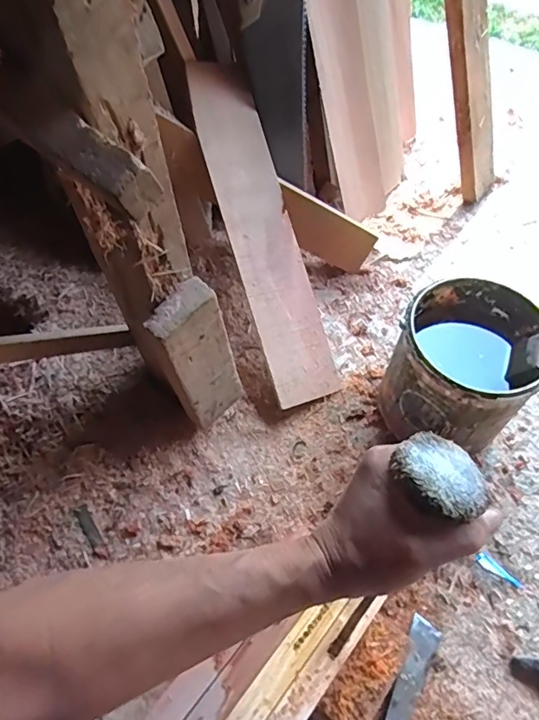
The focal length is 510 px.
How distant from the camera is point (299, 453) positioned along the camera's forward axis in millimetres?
730

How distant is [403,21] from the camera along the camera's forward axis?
3.239 ft

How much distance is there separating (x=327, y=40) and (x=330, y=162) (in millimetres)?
194

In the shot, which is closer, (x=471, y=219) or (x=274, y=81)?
(x=274, y=81)

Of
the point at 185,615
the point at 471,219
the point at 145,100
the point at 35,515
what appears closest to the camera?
the point at 185,615

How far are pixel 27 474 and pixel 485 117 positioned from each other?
97.3 cm

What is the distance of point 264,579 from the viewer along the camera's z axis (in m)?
0.316

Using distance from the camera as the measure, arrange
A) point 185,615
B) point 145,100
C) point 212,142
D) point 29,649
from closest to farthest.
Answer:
point 29,649 → point 185,615 → point 145,100 → point 212,142

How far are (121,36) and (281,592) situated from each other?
1.179 ft

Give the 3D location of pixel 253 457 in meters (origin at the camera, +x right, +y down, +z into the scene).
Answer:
(-0.023, 0.138, 0.724)

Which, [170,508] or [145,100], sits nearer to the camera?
[145,100]

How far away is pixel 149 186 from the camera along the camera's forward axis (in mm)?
315

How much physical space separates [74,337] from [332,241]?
0.470 meters

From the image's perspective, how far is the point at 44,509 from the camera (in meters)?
0.628

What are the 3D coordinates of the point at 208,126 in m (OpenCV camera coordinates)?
(-0.089, -0.341, 0.749)

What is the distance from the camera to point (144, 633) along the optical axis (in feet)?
0.953

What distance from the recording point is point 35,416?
677mm

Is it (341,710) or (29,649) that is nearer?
(29,649)

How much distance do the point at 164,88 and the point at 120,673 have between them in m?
0.721

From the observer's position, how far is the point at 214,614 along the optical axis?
306 mm

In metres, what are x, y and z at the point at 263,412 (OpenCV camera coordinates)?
(-0.008, 0.078, 0.759)

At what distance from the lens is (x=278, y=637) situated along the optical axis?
487 mm

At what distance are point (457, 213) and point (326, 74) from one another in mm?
379
